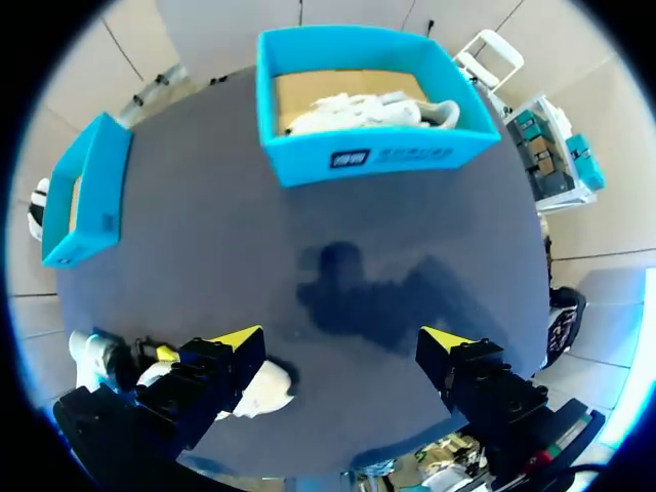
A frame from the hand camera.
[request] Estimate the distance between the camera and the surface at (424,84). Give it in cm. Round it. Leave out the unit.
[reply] 38
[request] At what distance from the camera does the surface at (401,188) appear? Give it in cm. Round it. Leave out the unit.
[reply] 37
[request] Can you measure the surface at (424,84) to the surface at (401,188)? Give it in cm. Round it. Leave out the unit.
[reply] 31
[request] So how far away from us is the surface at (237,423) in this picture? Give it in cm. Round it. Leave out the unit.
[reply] 29
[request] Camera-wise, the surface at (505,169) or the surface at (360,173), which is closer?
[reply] surface at (360,173)
